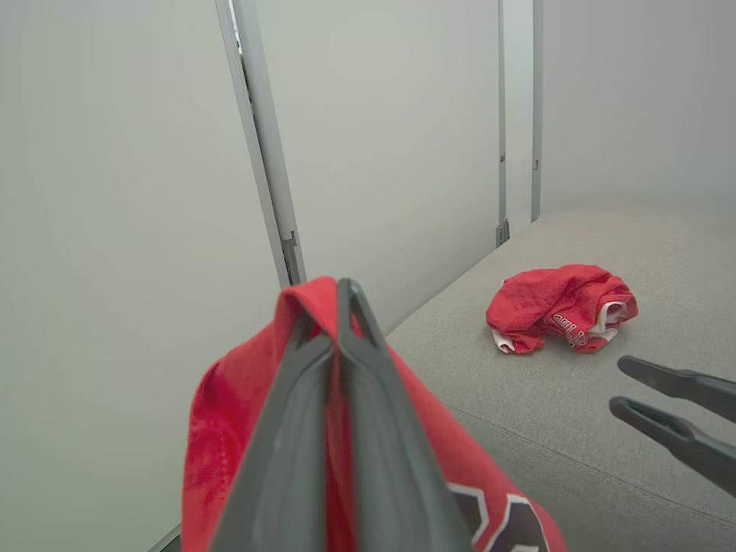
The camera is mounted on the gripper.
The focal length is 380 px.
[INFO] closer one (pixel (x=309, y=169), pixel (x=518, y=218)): Pixel (x=309, y=169).
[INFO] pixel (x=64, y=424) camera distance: 0.50 m.
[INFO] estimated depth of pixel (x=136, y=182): 0.53 m.
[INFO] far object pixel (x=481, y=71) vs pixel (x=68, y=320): Pixel (x=481, y=71).
